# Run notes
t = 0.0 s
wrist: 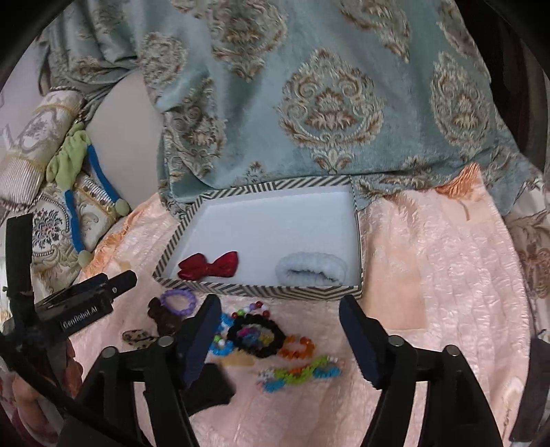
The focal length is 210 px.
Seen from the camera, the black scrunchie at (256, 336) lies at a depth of 226 millimetres.
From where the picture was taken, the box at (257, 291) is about 260 millimetres away.
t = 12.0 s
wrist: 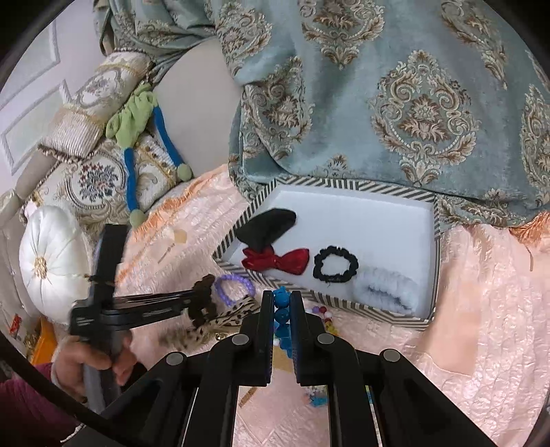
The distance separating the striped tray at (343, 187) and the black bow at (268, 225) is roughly 162 millimetres.
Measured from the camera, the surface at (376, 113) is 303 millimetres away.
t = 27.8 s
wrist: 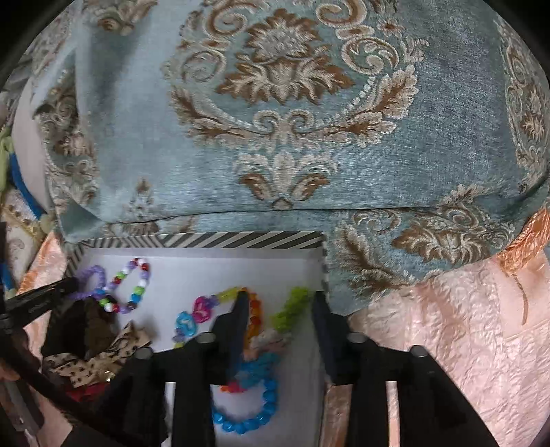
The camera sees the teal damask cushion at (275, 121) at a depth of 142 millimetres.
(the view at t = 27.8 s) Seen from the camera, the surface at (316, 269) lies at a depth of 163 millimetres.
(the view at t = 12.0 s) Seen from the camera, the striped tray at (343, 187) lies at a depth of 375 millimetres.
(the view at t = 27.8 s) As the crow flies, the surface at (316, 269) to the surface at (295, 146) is 97 millimetres.
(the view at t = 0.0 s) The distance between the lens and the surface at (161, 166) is 483 millimetres.
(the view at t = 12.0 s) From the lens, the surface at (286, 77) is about 365 millimetres away.
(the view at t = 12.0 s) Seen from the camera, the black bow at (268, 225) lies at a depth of 346 millimetres.
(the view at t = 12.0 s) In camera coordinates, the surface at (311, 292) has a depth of 244 millimetres.
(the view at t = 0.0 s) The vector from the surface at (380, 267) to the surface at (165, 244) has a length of 407 millimetres.
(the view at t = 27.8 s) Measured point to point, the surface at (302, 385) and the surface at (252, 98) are 210 millimetres apart.
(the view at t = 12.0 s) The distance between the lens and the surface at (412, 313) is 188 millimetres.
